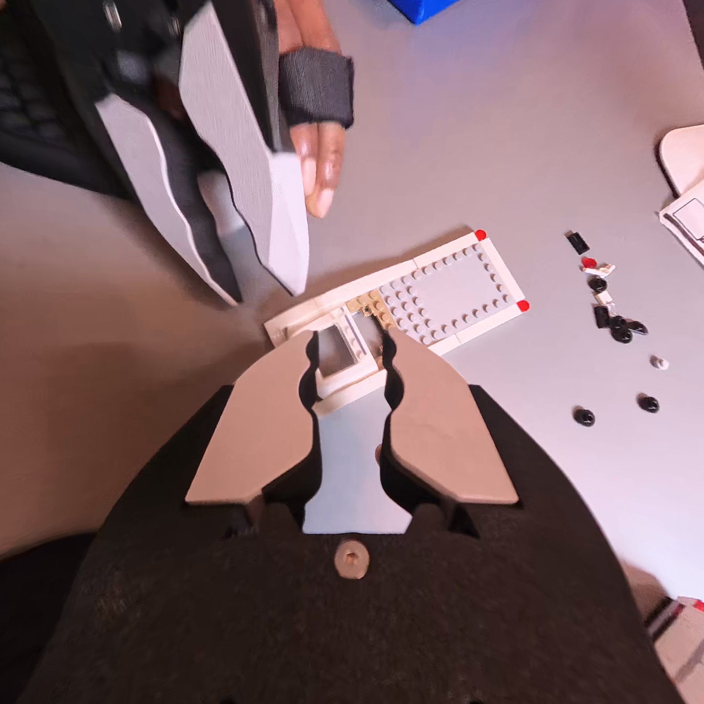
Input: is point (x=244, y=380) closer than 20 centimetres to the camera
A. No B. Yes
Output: B. Yes
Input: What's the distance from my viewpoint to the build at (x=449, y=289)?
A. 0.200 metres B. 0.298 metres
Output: A. 0.200 metres
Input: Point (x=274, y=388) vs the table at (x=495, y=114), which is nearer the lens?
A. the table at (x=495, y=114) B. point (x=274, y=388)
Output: B. point (x=274, y=388)
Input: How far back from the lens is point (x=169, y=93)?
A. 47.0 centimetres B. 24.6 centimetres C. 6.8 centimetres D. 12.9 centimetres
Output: D. 12.9 centimetres
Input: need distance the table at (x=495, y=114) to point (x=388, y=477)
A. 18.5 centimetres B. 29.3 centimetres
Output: B. 29.3 centimetres
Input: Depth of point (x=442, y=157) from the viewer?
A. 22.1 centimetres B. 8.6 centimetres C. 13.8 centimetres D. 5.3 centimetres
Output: A. 22.1 centimetres
